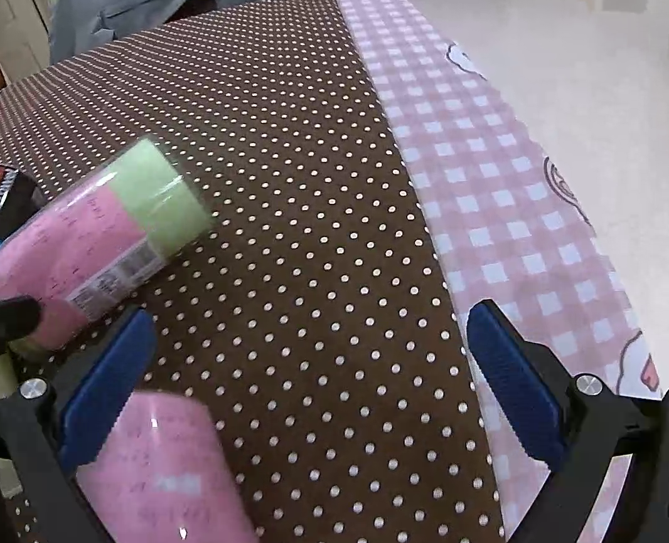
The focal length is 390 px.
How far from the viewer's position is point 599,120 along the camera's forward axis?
49.46 inches

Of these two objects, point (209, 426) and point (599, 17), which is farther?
point (599, 17)

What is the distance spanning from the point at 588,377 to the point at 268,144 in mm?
241

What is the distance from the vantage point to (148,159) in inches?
6.70

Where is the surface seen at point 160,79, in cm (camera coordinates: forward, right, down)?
(33.6, -18.0, -19.3)

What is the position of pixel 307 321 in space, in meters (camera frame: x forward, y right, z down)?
(0.187, -0.013, 0.024)

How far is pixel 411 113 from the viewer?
262 millimetres

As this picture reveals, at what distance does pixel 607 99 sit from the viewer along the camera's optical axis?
1.322 m

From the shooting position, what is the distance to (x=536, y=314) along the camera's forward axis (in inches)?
6.88

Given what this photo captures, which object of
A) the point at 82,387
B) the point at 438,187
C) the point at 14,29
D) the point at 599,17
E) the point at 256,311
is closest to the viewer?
the point at 82,387

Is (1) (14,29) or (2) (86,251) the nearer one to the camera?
(2) (86,251)

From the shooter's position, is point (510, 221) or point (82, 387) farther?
point (510, 221)

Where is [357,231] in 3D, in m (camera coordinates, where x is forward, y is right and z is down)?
(0.211, 0.012, -0.022)

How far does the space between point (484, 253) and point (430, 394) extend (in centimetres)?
8.1

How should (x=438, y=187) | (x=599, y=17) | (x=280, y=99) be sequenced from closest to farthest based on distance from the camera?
(x=438, y=187), (x=280, y=99), (x=599, y=17)

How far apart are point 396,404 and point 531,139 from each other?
199 millimetres

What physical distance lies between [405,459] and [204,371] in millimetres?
102

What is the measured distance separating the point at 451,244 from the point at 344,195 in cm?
6.9

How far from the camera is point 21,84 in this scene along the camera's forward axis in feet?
1.404

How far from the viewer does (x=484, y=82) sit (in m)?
0.274

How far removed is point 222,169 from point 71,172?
0.515 feet

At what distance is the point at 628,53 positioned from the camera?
1.516 meters

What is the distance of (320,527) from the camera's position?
0.137 meters
